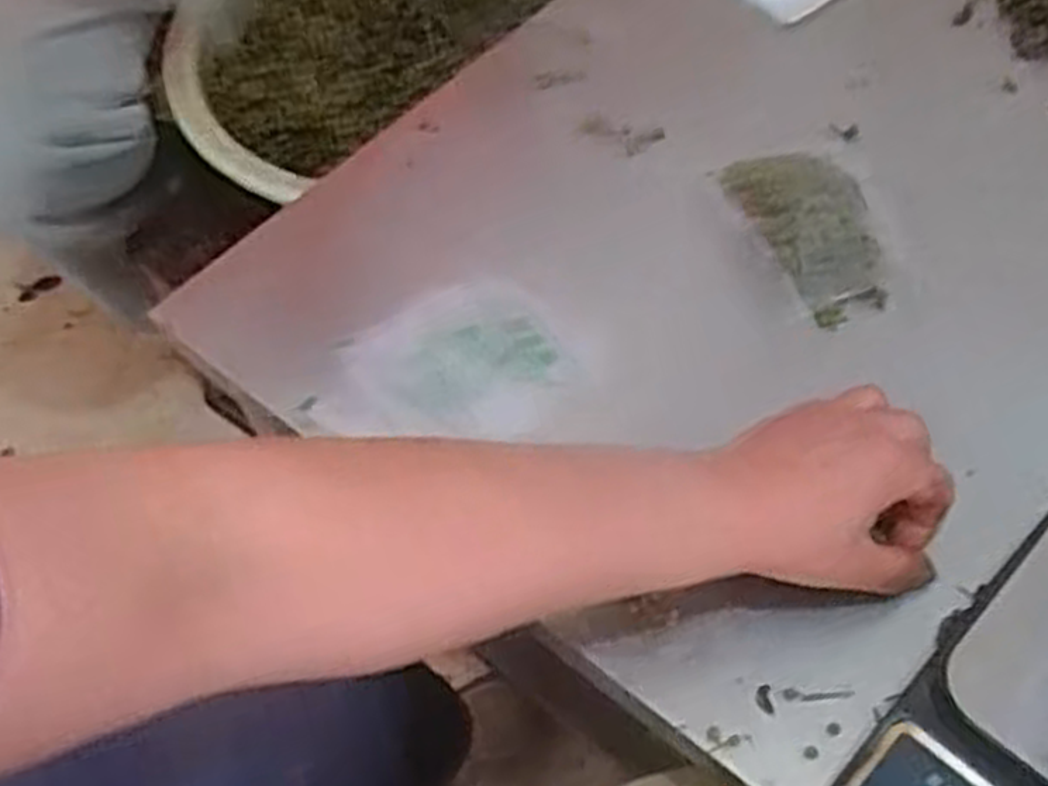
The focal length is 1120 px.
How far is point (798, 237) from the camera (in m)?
0.609
